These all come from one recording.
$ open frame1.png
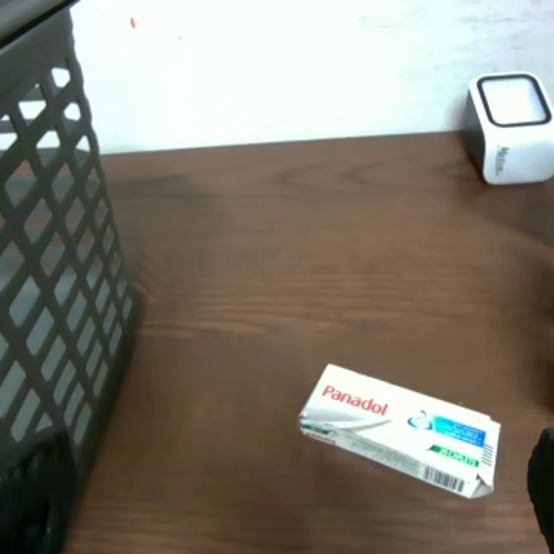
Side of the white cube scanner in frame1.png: right.
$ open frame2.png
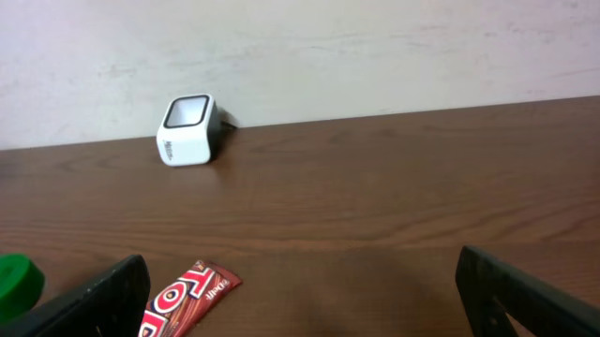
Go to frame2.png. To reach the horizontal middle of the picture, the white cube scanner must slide right.
